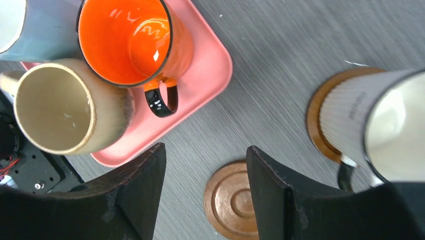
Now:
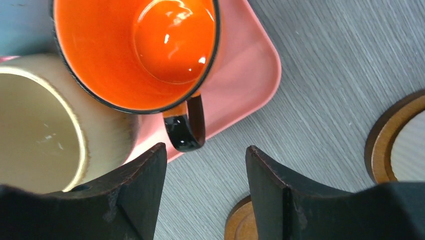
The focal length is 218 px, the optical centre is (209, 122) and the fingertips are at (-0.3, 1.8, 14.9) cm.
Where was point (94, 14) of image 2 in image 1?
[102, 30]
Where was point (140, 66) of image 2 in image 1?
[132, 65]
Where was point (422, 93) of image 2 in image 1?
[335, 75]
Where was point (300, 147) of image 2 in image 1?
[256, 124]
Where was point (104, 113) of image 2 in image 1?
[108, 92]
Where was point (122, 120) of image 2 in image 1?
[119, 99]
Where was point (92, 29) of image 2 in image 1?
[100, 39]
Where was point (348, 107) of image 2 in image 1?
[287, 90]
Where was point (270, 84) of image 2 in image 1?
[226, 75]
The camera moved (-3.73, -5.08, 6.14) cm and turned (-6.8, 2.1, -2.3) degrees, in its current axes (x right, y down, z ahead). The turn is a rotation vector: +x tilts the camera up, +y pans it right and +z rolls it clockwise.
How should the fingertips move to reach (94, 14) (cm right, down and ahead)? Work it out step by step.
In image 1: (102, 30)
Lens distortion: small, but the parallax is too slight for a reliable depth
Depth by eye ≈ 13.1 cm
Right of the camera = (x − centre x) × depth ÷ focal length = (94 − 209) × 13.1 ÷ 218 = -6.9 cm
Down from the camera = (y − centre y) × depth ÷ focal length = (14 − 122) × 13.1 ÷ 218 = -6.5 cm
From the fingertips = (right, down, depth) − fingertips = (-6.9, -6.5, 13.1) − (-0.3, 1.8, 14.9) = (-6.6, -8.3, -1.8) cm
If I closed now, would that point be between the fingertips? no
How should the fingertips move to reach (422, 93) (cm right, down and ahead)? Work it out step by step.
In image 1: (335, 75)
Lens distortion: small
With the camera's turn undone = (335, 75) rotated by (6.8, -2.1, 2.3) degrees = (331, 53)
Parallax in x = 331 − 422 = -91 px
Pixels from centre = 331 − 209 = 122 px
Depth = (focal length × move right − pixels from centre × move ahead) ÷ parallax = (218 × (-3.73) − 122 × 6.14) ÷ (-91) = (-813.14 − 749.08) ÷ (-91) = -1562.22 ÷ (-91) = 17.2 cm
Right of the camera ≈ 17.0 cm
Down from the camera ≈ -2.3 cm
From the fingertips = (right, down, depth) − fingertips = (17.0, -2.3, 17.2) − (-0.3, 1.8, 14.9) = (17.3, -4.1, 2.3) cm
If I closed now, would that point be between the fingertips? no
